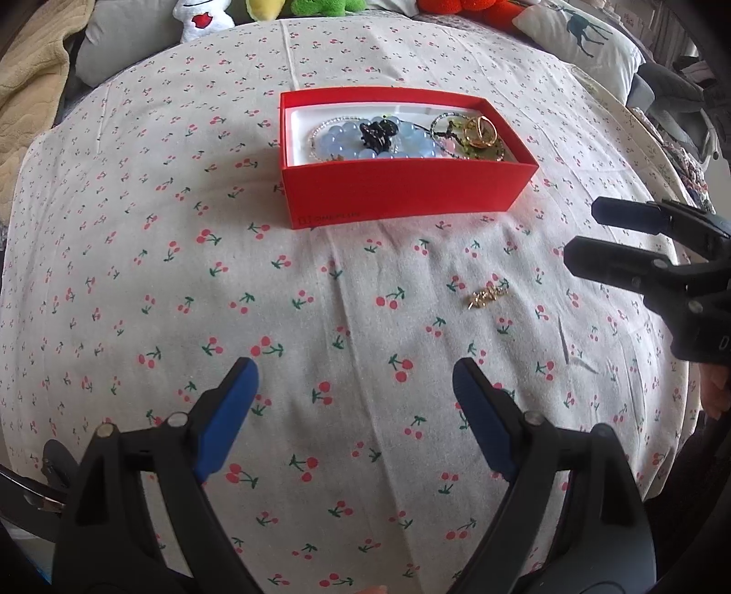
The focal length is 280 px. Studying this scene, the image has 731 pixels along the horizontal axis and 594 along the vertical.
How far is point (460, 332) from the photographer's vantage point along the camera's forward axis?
0.530ft

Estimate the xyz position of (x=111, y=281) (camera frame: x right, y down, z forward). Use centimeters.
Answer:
(-18.4, -0.5, 15.5)

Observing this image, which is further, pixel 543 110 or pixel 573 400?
pixel 543 110

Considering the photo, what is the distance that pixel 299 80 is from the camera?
0.261m

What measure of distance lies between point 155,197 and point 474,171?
24.9cm

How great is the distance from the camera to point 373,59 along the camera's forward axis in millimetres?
278

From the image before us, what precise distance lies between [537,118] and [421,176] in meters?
0.308

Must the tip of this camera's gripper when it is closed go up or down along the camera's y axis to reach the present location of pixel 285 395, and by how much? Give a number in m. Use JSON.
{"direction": "down", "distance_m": 0.023}

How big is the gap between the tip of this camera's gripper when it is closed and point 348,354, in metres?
0.022

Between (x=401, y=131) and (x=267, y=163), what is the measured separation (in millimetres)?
108

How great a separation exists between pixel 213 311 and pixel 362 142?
143 mm

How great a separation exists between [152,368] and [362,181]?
172 mm

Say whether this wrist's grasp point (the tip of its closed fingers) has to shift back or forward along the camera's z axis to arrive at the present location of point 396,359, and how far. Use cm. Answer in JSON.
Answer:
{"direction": "forward", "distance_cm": 2.1}

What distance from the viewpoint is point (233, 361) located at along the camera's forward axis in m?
0.145

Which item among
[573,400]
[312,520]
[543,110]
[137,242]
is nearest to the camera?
[312,520]

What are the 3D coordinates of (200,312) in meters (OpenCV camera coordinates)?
(-0.092, 0.015, 0.152)

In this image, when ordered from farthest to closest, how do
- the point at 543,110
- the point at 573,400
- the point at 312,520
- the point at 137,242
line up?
1. the point at 543,110
2. the point at 137,242
3. the point at 573,400
4. the point at 312,520

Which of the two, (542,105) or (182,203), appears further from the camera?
(542,105)

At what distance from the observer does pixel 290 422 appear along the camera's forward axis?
133mm

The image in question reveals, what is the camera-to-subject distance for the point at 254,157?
0.206m

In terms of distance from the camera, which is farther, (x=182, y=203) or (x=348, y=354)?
(x=182, y=203)

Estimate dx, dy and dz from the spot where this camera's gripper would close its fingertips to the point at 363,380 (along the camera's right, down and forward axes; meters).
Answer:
(0.006, 0.015, 0.015)

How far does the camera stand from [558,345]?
151 mm

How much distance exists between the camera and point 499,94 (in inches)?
11.76

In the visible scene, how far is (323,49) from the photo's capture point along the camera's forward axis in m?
0.279

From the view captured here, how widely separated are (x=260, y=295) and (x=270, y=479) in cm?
10.5

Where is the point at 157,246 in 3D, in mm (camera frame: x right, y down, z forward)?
(-142, -29, 166)
